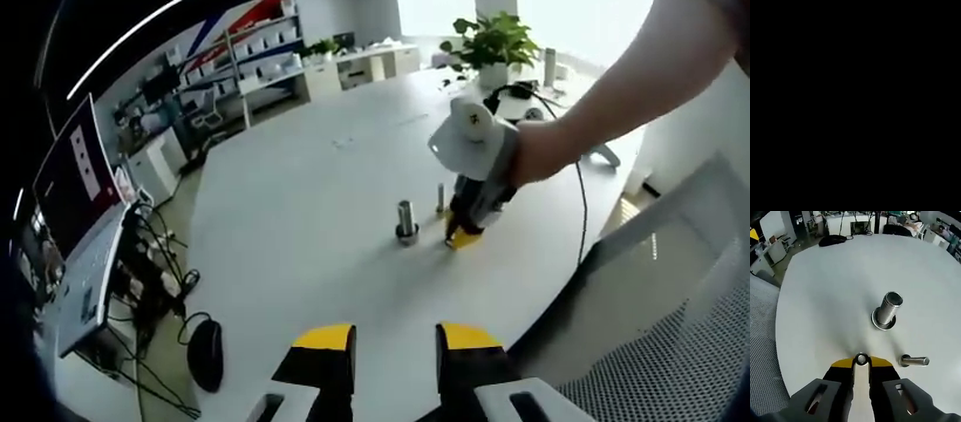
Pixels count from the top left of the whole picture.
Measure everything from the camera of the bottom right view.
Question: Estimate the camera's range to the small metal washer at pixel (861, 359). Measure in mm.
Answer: 122

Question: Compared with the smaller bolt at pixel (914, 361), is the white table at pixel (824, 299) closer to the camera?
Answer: no

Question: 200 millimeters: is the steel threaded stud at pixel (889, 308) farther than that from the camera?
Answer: no

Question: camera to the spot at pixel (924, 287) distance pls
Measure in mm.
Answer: 170

